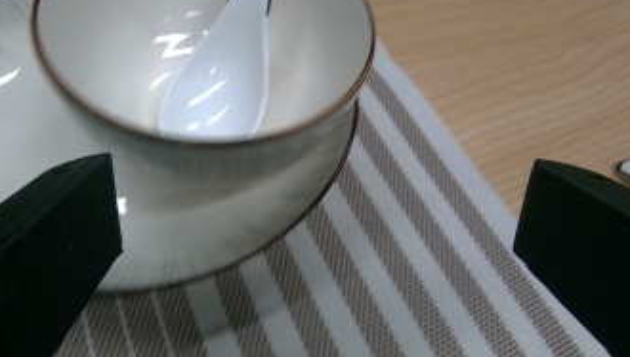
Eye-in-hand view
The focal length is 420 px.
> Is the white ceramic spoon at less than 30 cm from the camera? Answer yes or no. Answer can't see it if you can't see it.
Yes
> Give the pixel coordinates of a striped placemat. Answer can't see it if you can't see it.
(407, 302)
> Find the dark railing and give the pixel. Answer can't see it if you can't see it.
can't see it
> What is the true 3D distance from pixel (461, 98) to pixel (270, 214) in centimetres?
13.8
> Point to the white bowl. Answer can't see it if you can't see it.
(104, 16)
